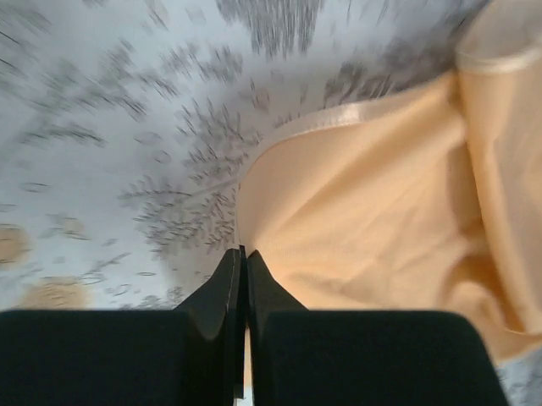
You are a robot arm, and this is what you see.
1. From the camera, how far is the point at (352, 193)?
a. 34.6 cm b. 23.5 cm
b
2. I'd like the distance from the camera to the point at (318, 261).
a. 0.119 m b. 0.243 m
b
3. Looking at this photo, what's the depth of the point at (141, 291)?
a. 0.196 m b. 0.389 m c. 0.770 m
a
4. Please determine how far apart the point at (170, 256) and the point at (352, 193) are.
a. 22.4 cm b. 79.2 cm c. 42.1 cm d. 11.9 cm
d
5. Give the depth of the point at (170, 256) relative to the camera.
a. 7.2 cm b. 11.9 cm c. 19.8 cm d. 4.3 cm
c
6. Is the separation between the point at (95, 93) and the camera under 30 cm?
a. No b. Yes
b
